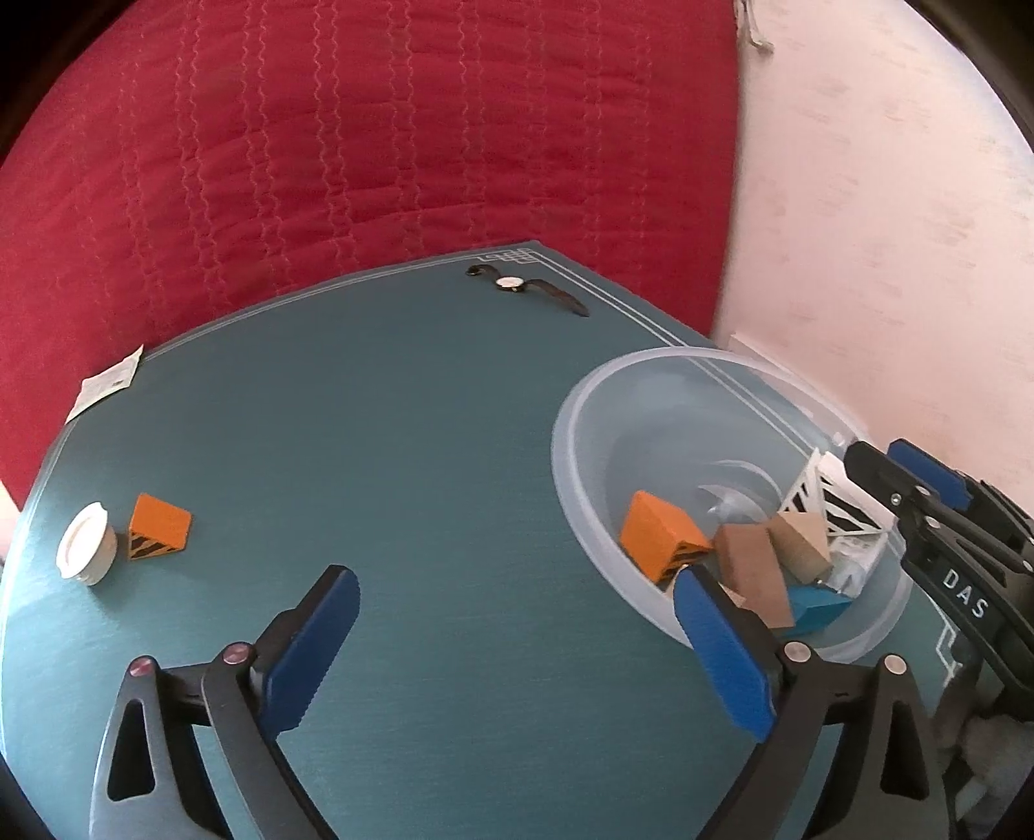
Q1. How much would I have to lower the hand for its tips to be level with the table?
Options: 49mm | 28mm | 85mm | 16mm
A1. 49mm

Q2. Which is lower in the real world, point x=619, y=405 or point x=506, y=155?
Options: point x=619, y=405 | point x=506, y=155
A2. point x=619, y=405

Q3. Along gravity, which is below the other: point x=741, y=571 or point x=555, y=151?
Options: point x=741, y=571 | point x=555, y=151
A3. point x=741, y=571

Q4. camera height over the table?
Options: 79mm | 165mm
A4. 165mm

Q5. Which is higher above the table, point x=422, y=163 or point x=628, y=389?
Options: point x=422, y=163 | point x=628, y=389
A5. point x=422, y=163

